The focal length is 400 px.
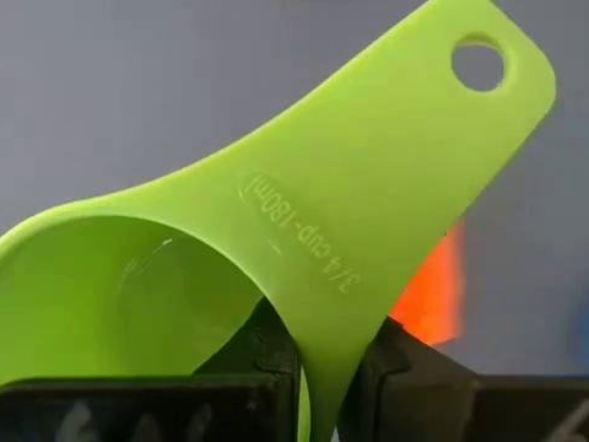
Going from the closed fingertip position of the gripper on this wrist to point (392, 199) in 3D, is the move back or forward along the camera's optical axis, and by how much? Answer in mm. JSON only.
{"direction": "back", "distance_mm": 28}

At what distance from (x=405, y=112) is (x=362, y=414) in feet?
0.199

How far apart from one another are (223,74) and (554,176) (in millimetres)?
206

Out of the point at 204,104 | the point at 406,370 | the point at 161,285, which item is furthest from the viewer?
the point at 204,104

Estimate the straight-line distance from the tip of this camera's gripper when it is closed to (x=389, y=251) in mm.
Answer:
36

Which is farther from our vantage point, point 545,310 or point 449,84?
point 545,310

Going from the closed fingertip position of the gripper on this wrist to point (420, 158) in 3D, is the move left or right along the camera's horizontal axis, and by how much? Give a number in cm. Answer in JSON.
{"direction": "right", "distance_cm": 2.2}

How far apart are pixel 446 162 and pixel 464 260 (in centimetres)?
16.1

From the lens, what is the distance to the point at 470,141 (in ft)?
0.294

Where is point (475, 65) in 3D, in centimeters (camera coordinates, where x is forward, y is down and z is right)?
(24.1, -9.2, 10.7)

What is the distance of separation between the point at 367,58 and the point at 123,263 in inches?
3.40

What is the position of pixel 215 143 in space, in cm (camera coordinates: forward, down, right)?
(25.1, -5.0, -5.1)

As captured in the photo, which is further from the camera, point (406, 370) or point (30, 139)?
point (30, 139)

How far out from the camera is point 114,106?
26.1 centimetres

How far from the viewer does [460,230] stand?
0.233m

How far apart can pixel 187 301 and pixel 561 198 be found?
0.215 m

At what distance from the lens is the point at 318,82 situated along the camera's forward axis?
249 millimetres

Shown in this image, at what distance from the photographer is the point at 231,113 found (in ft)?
0.827

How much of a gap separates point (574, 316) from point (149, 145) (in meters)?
0.269

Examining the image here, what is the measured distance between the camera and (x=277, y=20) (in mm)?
256

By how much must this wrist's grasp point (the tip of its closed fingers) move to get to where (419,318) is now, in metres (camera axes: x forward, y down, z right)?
(0.118, 0.035, 0.066)

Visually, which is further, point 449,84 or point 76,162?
point 76,162

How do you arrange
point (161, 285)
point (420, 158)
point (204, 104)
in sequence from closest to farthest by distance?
point (420, 158) < point (161, 285) < point (204, 104)

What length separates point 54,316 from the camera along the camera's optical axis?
102 millimetres

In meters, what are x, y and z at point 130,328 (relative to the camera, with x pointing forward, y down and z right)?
(0.120, 0.033, -0.051)

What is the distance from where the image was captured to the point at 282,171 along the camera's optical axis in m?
0.079

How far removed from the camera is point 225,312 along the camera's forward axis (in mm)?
125
